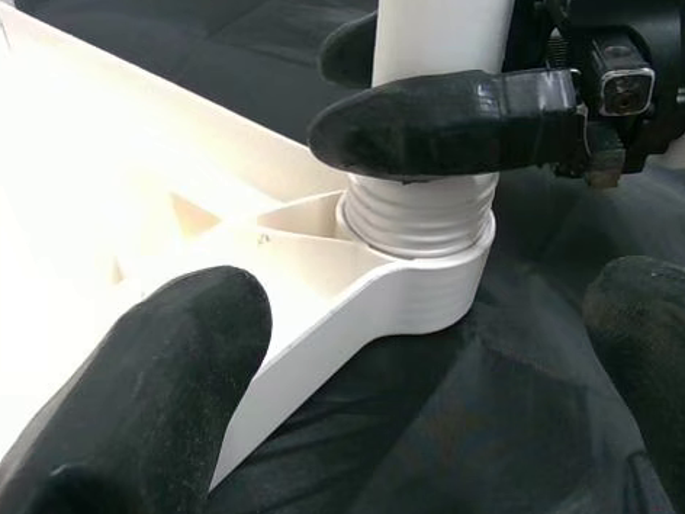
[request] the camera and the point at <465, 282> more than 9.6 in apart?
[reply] No
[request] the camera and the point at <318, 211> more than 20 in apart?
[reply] No
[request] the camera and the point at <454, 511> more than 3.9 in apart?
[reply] Yes
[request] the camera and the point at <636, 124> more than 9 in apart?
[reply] No
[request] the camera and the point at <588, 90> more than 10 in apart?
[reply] No
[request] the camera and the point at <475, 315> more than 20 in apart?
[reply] No
